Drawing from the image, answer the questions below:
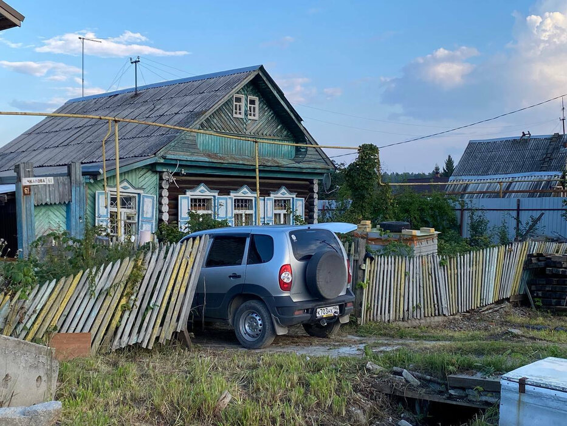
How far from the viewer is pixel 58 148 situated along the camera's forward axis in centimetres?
1962

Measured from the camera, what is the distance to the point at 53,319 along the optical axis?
6527 millimetres

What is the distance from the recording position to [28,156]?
66.3 ft

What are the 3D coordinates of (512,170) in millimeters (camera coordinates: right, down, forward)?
(14311, -2645, 36438)

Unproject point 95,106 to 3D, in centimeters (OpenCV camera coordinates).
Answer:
(-749, -422, 2314)

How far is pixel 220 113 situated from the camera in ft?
60.3

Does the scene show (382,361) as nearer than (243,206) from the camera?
Yes

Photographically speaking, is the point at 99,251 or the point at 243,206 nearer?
the point at 99,251

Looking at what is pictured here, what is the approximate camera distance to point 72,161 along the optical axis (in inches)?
691

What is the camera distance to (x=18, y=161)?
20.1 m

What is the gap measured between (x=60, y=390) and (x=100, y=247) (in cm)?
275

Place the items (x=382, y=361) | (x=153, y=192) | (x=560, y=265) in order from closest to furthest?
(x=382, y=361)
(x=560, y=265)
(x=153, y=192)

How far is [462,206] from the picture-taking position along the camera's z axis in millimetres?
22828

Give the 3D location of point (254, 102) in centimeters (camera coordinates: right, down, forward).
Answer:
(-96, -371, 1955)

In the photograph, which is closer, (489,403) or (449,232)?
(489,403)

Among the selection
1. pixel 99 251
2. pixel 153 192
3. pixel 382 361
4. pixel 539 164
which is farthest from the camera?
pixel 539 164

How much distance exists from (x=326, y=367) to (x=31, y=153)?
17.4 metres

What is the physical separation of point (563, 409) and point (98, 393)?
393cm

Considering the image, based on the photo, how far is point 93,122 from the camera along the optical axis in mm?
20391

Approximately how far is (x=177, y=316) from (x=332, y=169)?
14420 millimetres

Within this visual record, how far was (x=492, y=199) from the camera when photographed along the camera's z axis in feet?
72.6

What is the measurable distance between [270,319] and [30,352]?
11.6 ft

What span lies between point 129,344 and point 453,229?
59.1 feet
